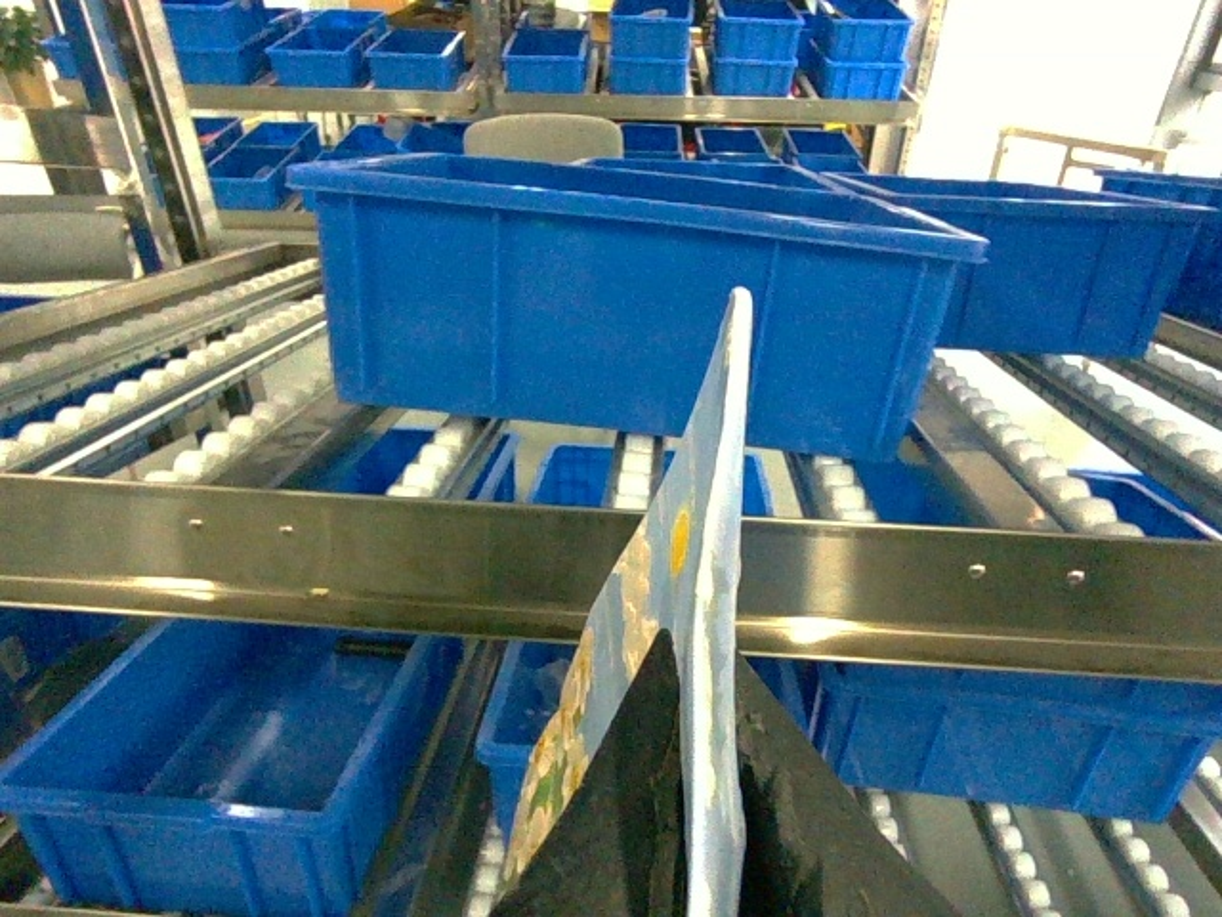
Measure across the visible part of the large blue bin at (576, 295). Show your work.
Real size ≈ 43.3 cm
Edges: (324, 268), (934, 334)
Size in pixels = √((934 - 324)² + (334 - 268)²) = 614 px
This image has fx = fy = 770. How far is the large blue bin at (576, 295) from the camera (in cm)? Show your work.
Depth = focal length × real size / size in pixels = 770 × 43.3 / 614 = 54.3 cm
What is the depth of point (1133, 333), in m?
0.856
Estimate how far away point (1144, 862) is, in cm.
89.2
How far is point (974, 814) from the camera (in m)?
0.985
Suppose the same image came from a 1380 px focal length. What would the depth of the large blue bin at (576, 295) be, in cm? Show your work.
Depth = focal length × real size / size in pixels = 1380 × 43.3 / 614 = 97.3 cm
